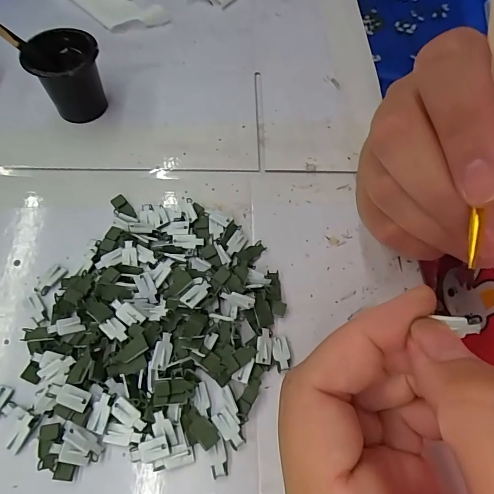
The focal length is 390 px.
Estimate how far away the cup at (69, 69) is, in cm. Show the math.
Edge pixels: (69, 28), (69, 122)
True size ≈ 5.1 cm
Size in the image = 122 − 28 = 94 px
Depth = focal length × true size / size in the image = 390 × 5.1 / 94 = 21.2 cm
